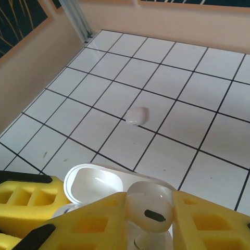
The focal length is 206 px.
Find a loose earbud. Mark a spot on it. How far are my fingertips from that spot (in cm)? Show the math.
Where the fingertips would meet: at (150, 202), depth ≈ 9.3 cm
Loose earbud: at (136, 116), depth ≈ 49.0 cm
Ahead = object depth - fingertip depth = 49.0 - 9.3 = 39.7 cm
Right of the fingertips ≈ -2.3 cm
Down from the fingertips ≈ -6.0 cm
Straight-line distance = √(ahead² + right² + down²) = √(39.7² + (-2.3)² + (-6.0)²) = 40.2 cm
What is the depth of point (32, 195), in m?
0.113
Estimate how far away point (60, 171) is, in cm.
46.4
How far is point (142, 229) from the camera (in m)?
0.086
